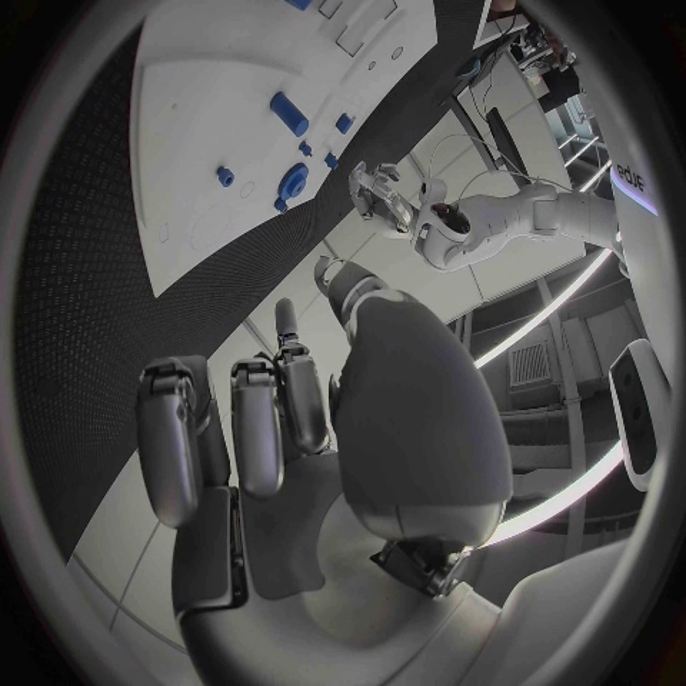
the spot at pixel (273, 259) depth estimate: 22.8 inches.
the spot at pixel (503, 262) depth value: 42.7 inches.
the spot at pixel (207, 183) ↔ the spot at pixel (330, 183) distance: 16.1 inches.
